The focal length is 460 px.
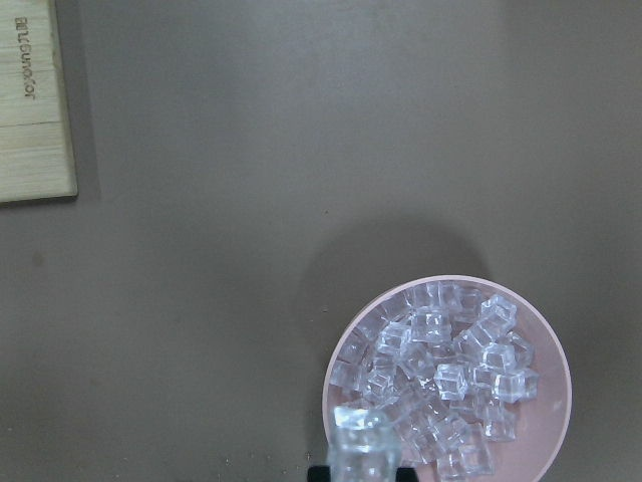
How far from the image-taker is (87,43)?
0.42m

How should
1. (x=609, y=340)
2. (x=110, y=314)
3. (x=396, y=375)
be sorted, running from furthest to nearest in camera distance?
(x=609, y=340) → (x=110, y=314) → (x=396, y=375)

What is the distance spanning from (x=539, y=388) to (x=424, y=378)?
0.10m

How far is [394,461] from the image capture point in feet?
0.51

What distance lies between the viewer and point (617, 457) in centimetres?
47.1

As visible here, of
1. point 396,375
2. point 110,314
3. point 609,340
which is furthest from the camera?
point 609,340

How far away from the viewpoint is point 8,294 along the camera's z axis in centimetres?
42.7

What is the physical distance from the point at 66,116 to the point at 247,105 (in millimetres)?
161

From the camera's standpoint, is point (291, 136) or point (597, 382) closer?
point (291, 136)

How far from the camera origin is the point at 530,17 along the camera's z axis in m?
0.44

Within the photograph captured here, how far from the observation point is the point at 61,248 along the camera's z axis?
16.82 inches

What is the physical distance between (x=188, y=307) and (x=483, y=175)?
308mm

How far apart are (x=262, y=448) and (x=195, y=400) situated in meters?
0.08

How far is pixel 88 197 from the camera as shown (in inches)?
16.78

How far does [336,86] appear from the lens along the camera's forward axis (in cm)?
43.4

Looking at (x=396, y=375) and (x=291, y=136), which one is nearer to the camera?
(x=396, y=375)

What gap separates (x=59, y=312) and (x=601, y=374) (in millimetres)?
530

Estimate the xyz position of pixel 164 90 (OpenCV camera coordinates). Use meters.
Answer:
(-0.145, -0.136, 0.425)

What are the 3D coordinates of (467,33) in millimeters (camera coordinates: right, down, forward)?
(138, -195, 439)

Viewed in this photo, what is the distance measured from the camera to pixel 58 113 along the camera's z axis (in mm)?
406

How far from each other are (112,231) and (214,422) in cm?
20.4

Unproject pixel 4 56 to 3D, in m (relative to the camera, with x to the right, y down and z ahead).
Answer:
(-0.276, -0.159, 0.400)
